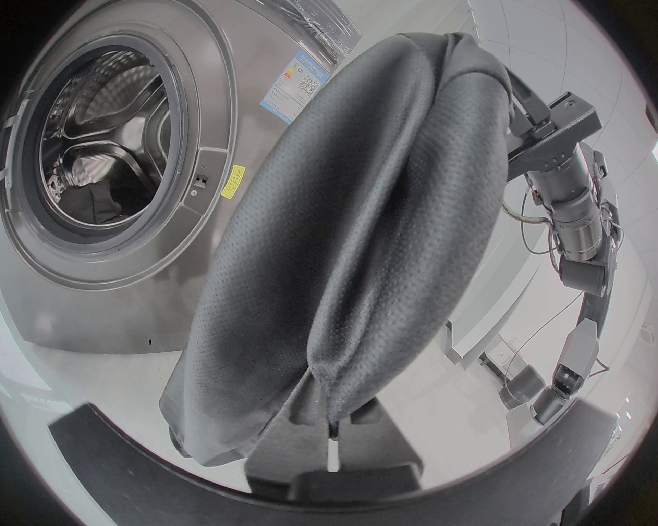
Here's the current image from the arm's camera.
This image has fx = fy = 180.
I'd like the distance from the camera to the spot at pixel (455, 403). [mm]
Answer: 774 mm.
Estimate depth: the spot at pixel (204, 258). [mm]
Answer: 286 mm.
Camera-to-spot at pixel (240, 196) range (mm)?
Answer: 261 mm.
